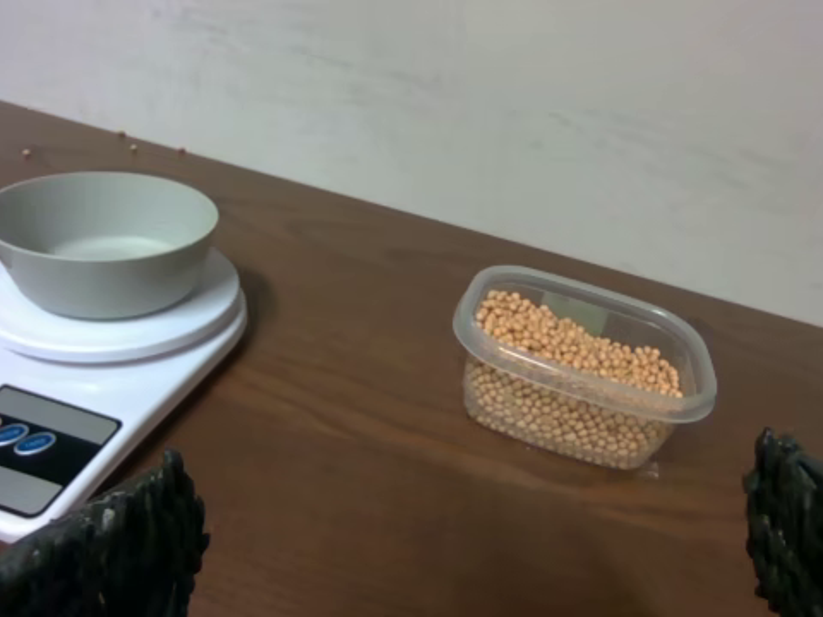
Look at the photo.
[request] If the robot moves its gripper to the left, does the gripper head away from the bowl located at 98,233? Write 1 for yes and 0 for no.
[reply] 0
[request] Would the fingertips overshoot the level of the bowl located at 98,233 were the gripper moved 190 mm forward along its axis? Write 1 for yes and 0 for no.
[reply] 0
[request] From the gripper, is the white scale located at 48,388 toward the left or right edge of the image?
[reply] left
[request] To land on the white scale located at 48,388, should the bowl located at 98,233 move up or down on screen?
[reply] down
